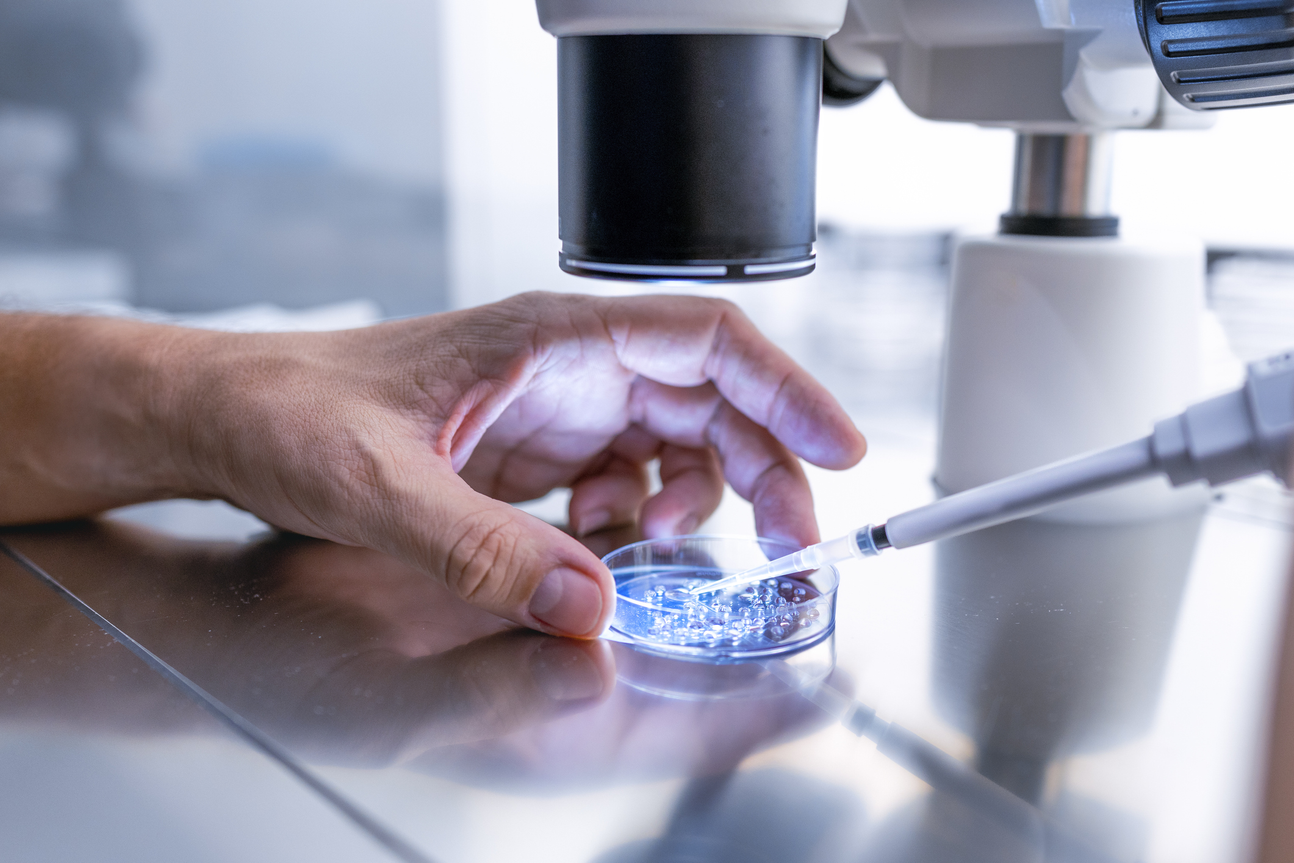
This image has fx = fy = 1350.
Relative to the camera, the microscope lens barrel @ (687, 155) sits at a depth of 32 centimeters.
The camera sees the clear plastic petri dish @ (718, 611) at a depth of 38 centimeters.
Along the camera's viewing axis, the surface at (809, 738) is 32 centimeters out.
